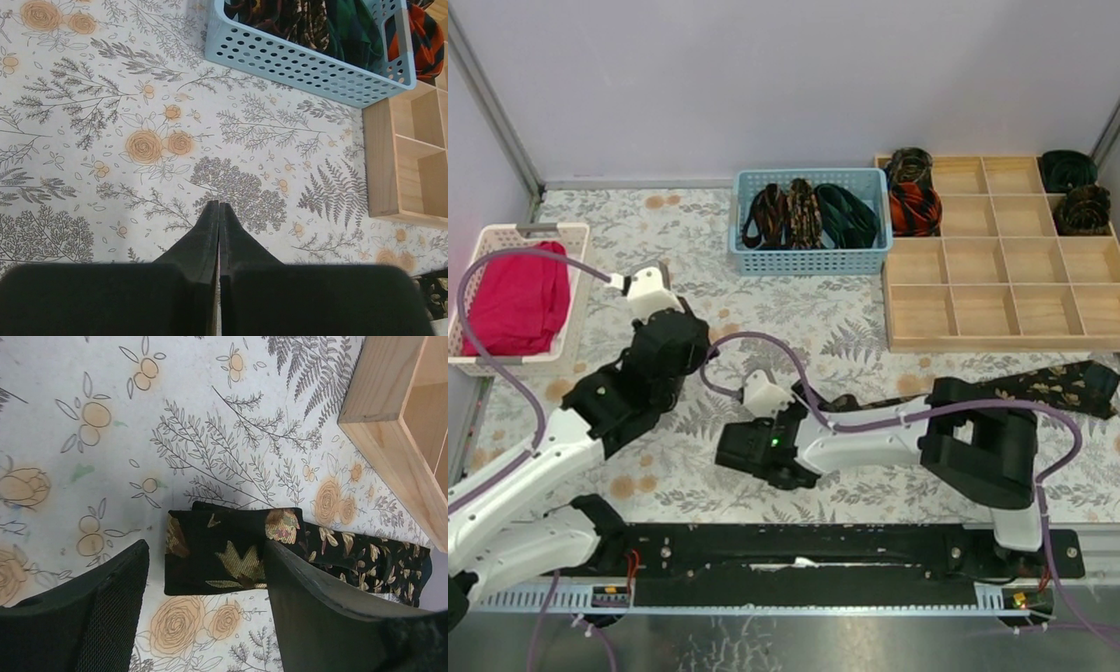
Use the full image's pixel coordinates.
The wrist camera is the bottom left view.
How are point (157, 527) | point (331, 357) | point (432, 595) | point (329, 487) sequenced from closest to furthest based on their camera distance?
point (157, 527)
point (331, 357)
point (329, 487)
point (432, 595)

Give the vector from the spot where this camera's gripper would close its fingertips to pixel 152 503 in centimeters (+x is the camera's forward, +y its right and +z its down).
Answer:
(1.2, -3.0, -2.0)

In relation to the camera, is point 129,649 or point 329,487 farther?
point 329,487

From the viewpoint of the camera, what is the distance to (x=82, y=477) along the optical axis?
0.135 m

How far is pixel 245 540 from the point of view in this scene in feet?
0.510

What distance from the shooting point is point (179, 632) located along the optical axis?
0.186 meters

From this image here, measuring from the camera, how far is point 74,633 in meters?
0.065

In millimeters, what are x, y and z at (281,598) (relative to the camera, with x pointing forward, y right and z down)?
(116, 22, 36)

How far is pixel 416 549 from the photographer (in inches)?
17.72

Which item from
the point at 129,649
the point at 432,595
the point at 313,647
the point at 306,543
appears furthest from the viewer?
the point at 432,595

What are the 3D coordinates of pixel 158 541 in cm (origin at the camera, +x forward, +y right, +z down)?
(16.7, -3.7, 2.1)

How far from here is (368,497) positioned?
33.3cm

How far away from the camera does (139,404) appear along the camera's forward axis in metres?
0.148

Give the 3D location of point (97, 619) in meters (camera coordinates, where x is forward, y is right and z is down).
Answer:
(0.078, -0.034, 0.031)

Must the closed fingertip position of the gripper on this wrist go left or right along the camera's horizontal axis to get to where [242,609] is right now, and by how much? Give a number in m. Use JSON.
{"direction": "right", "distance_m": 0.021}

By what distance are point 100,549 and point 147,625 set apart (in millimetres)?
56

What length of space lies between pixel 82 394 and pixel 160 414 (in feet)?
0.128

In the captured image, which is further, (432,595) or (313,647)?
(432,595)

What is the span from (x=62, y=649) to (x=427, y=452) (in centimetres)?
36.4

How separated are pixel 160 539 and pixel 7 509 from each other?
0.074 m

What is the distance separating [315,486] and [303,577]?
7.02 inches

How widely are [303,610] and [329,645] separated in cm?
1.8

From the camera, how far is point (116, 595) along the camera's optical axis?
0.094 m

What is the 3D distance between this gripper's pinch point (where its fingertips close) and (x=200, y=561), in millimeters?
11

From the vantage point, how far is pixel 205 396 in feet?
0.570

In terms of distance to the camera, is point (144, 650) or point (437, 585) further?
point (437, 585)

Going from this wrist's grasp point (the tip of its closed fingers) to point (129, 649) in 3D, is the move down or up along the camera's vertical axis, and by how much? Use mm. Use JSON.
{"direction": "down", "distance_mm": 34}
